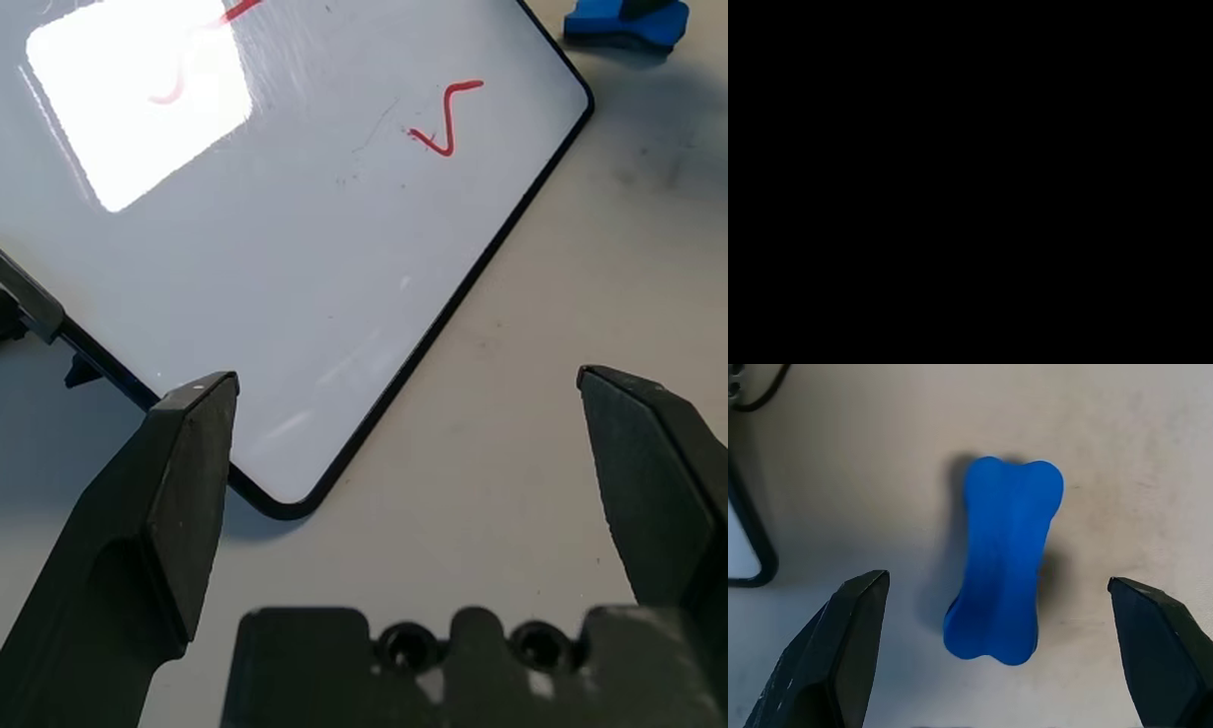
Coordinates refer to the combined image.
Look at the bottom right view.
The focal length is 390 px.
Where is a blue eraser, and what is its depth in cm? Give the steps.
Position in the image: (1004, 561)
Edge pixels: (988, 654), (1017, 464)
Span in the image = sqrt((1017 - 988)**2 + (654 - 464)**2) = 192 px
Real span ~ 6.1 cm
Distance = focal length * real span / span in the image = 390 * 6.1 / 192 = 12.4 cm
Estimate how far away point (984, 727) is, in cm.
13.9
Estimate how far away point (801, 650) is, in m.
0.079
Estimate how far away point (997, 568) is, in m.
0.123
